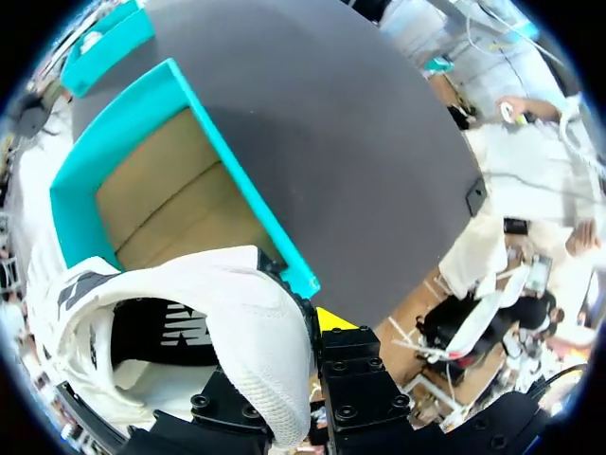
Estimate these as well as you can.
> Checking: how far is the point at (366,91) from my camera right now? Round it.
Roughly 14 inches.
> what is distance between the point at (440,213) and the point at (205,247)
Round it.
About 20 inches.
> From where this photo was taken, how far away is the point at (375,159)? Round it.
The depth is 14 inches.
